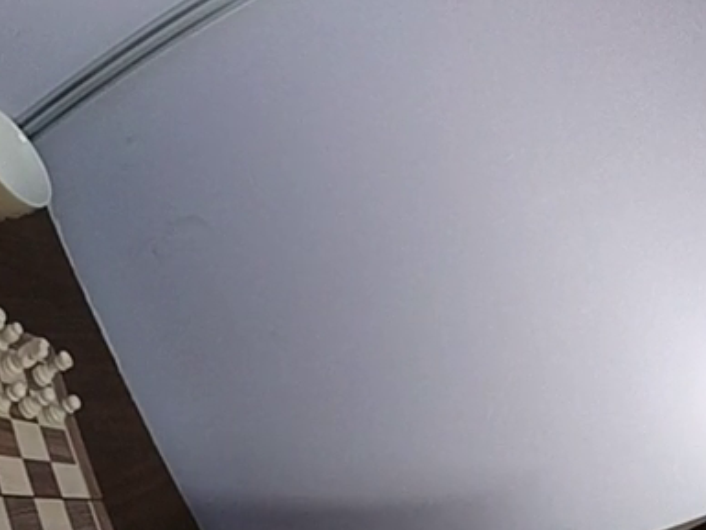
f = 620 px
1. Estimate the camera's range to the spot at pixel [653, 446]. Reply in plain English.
Around 614 mm.
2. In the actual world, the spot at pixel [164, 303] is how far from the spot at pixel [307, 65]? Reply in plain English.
They're about 334 mm apart.
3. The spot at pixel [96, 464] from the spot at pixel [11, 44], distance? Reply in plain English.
477 mm
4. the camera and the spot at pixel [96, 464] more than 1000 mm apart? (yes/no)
No.
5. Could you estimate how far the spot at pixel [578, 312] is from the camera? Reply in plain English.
I'd estimate 647 mm.
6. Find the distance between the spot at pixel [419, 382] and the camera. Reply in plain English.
I'd estimate 653 mm.
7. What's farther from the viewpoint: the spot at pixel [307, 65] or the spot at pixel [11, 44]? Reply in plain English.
Farther: the spot at pixel [307, 65]
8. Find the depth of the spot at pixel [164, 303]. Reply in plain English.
Close to 695 mm.
